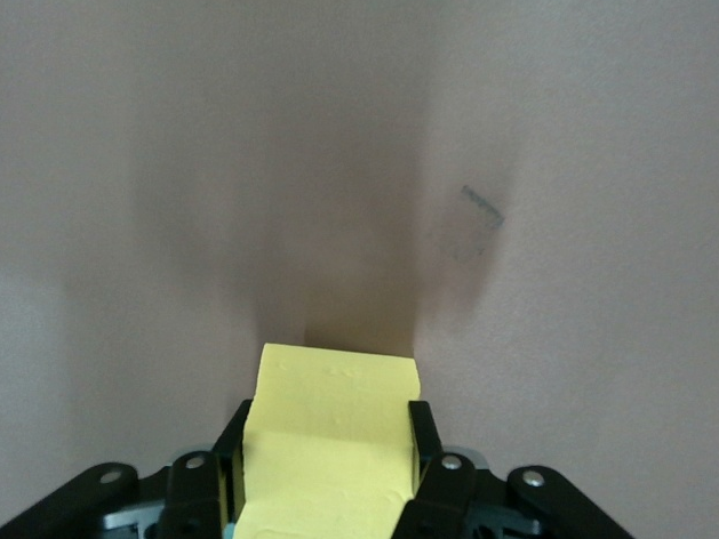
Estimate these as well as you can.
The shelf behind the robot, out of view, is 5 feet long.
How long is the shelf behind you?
5 feet
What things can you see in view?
I can see a yellow object, my black gripper fingers with metal screws, and a plain pale surface with a small dark mark on it.
Are the camera and the yellow block near [332, 445] less than 0.2 m apart? (Y/N)
Y
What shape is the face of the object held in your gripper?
It looks roughly rectangular.
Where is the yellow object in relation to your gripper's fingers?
The yellow object is between the two black gripper fingers.
